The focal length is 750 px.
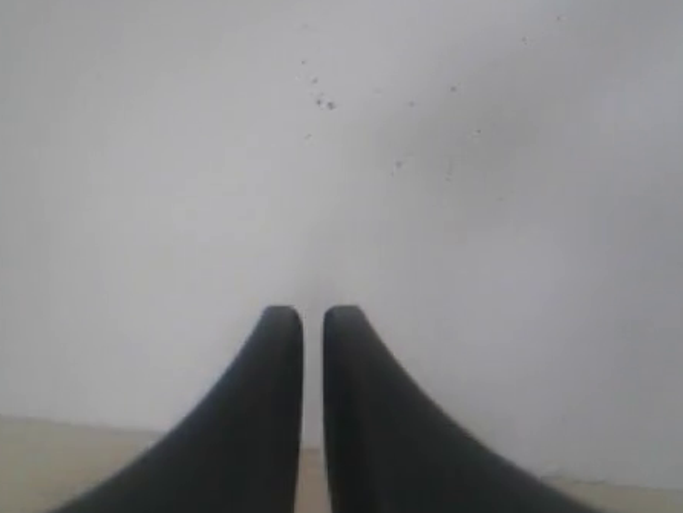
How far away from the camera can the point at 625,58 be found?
0.512 metres

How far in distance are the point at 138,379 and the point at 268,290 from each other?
13.5cm

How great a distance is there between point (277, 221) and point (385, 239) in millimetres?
83

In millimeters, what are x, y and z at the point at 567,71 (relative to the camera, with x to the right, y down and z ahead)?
(154, -127, 513)

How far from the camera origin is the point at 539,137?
542 millimetres

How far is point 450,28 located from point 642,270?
0.257 m

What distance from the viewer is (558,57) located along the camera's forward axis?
507mm

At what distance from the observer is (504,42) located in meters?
0.498

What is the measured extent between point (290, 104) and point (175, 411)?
28.7cm

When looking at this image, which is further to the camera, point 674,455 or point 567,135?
point 674,455

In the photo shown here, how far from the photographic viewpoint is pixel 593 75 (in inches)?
20.35

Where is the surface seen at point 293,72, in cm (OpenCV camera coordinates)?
(-3.3, -12.5, 50.4)

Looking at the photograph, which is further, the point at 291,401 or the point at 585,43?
the point at 585,43

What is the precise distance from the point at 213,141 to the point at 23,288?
0.190 metres

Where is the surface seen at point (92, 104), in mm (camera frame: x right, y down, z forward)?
(-170, -103, 504)

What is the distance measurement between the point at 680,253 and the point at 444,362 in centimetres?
20.3

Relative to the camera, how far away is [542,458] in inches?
27.32

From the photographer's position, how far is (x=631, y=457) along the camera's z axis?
703 mm

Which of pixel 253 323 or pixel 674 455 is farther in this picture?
pixel 674 455

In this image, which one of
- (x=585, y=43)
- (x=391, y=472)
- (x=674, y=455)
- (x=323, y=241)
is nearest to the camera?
(x=391, y=472)

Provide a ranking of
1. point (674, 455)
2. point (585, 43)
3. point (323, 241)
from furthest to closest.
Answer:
point (674, 455) > point (323, 241) > point (585, 43)

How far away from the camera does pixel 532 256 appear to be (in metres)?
0.593

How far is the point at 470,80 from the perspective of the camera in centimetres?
51.4
